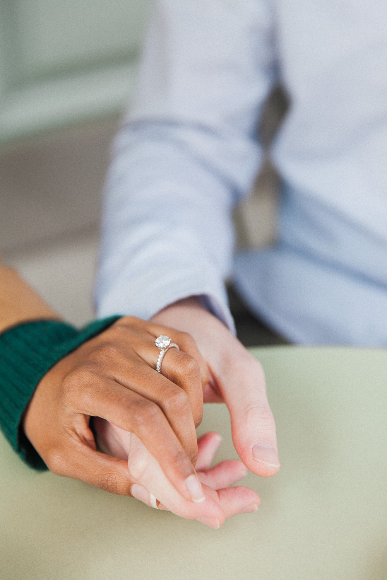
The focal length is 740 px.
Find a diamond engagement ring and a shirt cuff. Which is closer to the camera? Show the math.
Diamond engagement ring: at (163, 348), depth ≈ 35.9 cm
Shirt cuff: at (164, 293), depth ≈ 43.6 cm
Compare the depths: 35.9 < 43.6
Closer: diamond engagement ring
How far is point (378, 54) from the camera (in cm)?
50.1
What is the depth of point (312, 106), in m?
0.548
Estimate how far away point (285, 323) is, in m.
0.586
